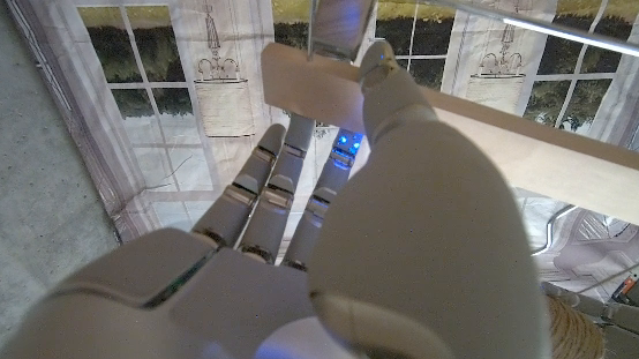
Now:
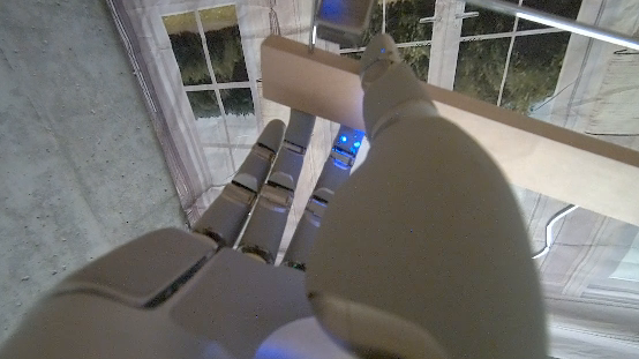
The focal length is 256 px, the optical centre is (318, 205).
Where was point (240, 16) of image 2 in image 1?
[174, 18]
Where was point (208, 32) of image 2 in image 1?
[137, 30]
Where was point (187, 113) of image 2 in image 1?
[112, 112]
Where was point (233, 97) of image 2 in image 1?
[168, 97]
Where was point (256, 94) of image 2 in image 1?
[194, 94]
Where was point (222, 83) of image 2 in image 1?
[154, 82]
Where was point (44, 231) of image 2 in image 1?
out of view
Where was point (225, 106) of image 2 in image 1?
[159, 106]
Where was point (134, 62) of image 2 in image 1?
[39, 54]
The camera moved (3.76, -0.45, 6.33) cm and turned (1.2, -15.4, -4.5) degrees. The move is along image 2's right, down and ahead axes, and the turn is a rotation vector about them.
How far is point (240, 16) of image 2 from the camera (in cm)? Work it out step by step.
Same point in image 1: (174, 18)
Lens distortion: small, but non-square pixels can throw off triangulation
Depth ≈ 47.7 cm
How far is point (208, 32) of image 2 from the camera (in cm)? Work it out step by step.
Same point in image 1: (137, 30)
Lens distortion: small, but non-square pixels can throw off triangulation
Depth ≈ 50.7 cm
